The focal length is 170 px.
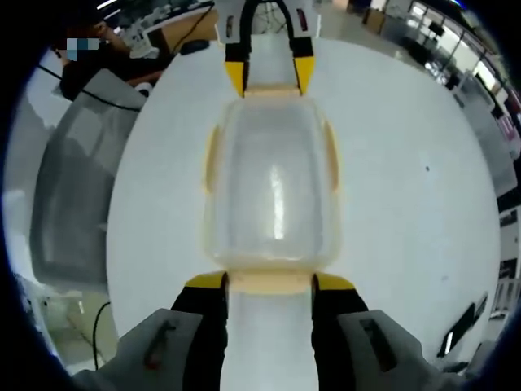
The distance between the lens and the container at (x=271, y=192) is 7.3 inches.
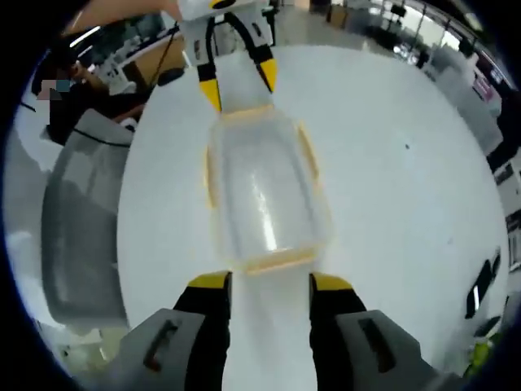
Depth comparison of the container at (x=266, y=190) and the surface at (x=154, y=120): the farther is the surface at (x=154, y=120).
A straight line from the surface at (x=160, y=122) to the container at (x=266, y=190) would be 12.0 inches long.
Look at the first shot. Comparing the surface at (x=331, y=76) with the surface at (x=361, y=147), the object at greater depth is the surface at (x=331, y=76).
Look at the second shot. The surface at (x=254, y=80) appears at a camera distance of 13.2 inches.
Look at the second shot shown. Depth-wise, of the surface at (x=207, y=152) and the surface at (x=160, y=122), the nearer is the surface at (x=207, y=152).
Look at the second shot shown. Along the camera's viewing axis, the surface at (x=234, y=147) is 10.5 inches out.
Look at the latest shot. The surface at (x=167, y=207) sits 9.4 inches from the camera.
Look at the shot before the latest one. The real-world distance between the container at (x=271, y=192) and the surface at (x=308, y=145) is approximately 3.1 inches.
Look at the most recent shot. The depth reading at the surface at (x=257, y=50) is 5.9 inches.
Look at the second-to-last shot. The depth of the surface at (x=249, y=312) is 6.7 inches.
